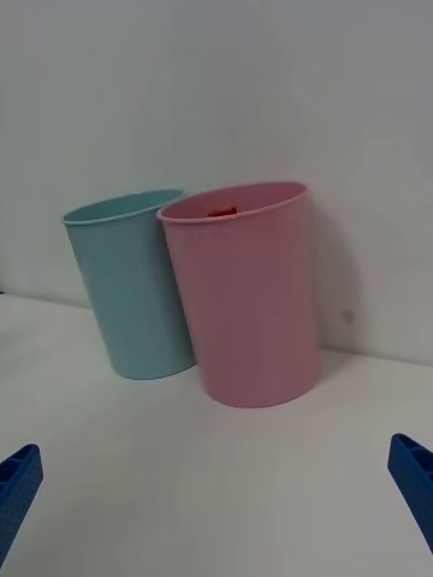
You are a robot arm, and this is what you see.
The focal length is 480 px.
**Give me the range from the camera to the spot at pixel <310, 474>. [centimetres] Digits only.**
41.9

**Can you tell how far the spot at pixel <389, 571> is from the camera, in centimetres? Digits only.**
31.8

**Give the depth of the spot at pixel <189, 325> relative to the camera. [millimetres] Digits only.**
543

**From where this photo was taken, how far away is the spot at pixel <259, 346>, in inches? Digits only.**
19.7

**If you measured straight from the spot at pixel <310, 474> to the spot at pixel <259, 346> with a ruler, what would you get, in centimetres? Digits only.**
14.1

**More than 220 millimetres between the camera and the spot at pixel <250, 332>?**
yes

